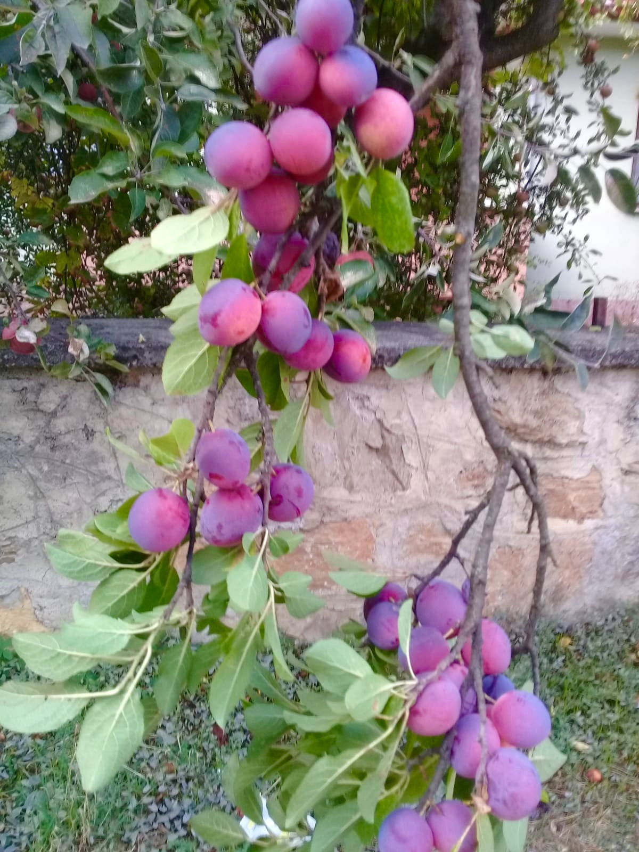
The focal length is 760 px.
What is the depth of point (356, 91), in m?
0.40
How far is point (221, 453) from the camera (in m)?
0.46
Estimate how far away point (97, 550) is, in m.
0.49
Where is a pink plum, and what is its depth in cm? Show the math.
Location: (238, 155)
Edge pixels: (213, 131), (264, 179)
Apparent size = √((264 - 213)² + (179 - 131)²) = 70 px
True size ≈ 3.8 cm
Distance from the camera = focal length × true size / apparent size = 760 × 3.8 / 70 = 41.3 cm
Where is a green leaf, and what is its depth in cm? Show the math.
Location: (234, 671)
Edge pixels: (216, 722), (253, 617)
Apparent size = √((253 - 216)² + (722 - 617)²) = 111 px
True size ≈ 6.8 cm
Distance from the camera = focal length × true size / apparent size = 760 × 6.8 / 111 = 46.6 cm
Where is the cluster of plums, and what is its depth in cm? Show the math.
Location: (224, 502)
Edge pixels: (129, 526), (306, 473)
Apparent size = √((306 - 129)² + (526 - 473)²) = 185 px
True size ≈ 11.5 cm
Distance from the camera = focal length × true size / apparent size = 760 × 11.5 / 185 = 47.2 cm
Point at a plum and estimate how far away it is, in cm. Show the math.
Location: (384, 124)
Edge pixels: (383, 158), (385, 89)
Apparent size = √((385 - 383)² + (158 - 89)²) = 69 px
True size ≈ 3.8 cm
Distance from the camera = focal length × true size / apparent size = 760 × 3.8 / 69 = 41.9 cm
